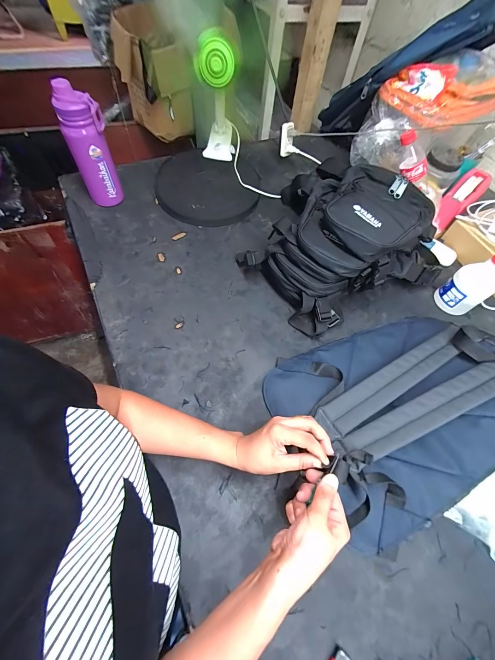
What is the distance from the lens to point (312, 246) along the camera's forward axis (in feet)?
1.628

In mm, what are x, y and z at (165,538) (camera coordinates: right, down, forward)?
(-96, 245, 319)

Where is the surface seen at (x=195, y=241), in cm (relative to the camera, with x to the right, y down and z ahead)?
(-12.7, -21.7, 66.3)

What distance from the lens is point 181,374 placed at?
0.497 meters

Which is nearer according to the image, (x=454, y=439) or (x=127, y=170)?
(x=454, y=439)

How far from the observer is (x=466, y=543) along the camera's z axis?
409mm

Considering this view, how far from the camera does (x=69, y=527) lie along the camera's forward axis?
0.607 ft

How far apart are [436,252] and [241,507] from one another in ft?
2.463

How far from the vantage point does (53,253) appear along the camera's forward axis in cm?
92.3

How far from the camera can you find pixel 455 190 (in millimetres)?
702

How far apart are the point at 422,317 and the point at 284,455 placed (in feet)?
1.548

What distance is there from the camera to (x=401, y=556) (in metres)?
0.397

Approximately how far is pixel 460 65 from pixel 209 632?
1.134 m

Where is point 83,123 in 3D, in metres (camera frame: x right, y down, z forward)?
(-0.326, -0.410, 0.538)

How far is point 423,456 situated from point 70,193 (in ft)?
3.170

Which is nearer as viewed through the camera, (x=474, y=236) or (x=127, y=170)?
(x=474, y=236)

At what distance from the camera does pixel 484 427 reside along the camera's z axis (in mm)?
444

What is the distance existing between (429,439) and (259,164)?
0.860 m

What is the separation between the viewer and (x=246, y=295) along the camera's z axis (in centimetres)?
60.5

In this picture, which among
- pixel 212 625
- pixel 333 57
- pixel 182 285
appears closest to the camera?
pixel 212 625

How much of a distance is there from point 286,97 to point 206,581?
6.220ft

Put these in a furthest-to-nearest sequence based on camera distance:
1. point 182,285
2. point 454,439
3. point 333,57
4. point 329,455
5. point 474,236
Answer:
point 333,57 → point 474,236 → point 182,285 → point 454,439 → point 329,455

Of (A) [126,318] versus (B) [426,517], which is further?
(A) [126,318]
